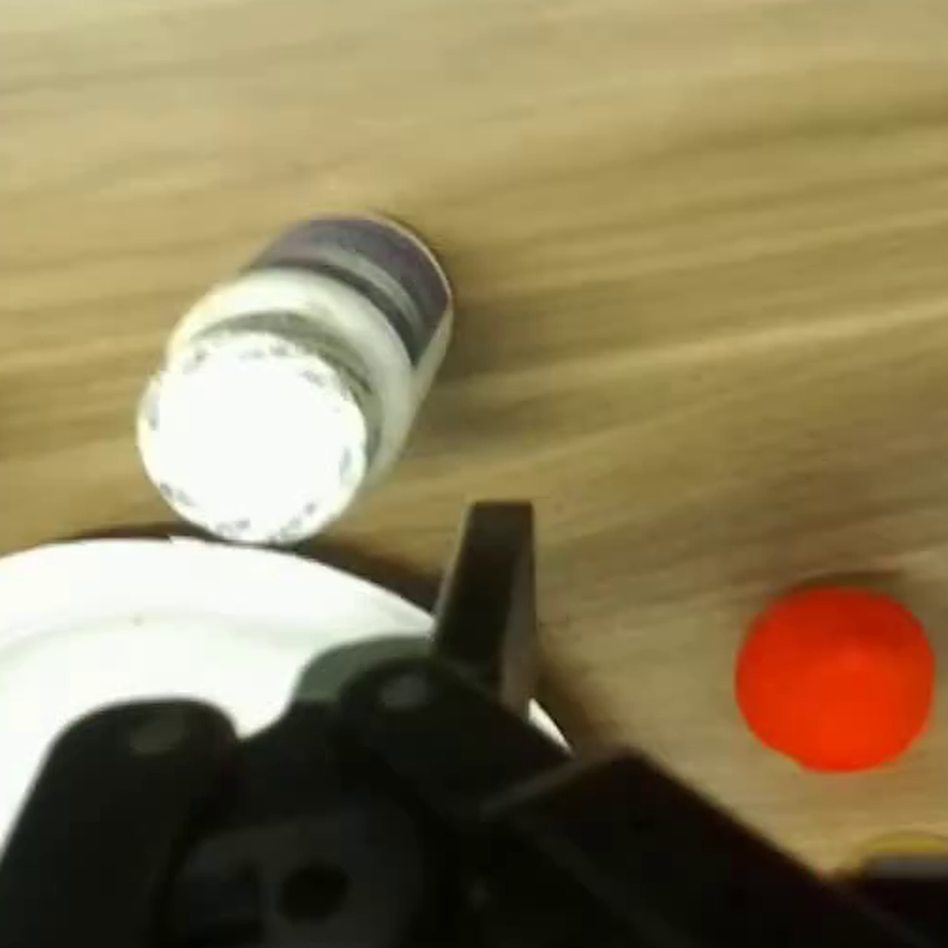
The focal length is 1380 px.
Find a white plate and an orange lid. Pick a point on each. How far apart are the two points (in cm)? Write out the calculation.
White plate: at (85, 625), depth ≈ 32.5 cm
Orange lid: at (837, 653), depth ≈ 29.7 cm
Gap across the image ≈ 17.3 cm
Depth gap = 32.5 − 29.7 = 2.8 cm
Straight-line distance = √(gap across the image² + depth gap²) = √(17.3² + 2.8²) = 17.5 cm
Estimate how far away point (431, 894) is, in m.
0.113
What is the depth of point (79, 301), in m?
0.315
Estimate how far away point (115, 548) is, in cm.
31.3
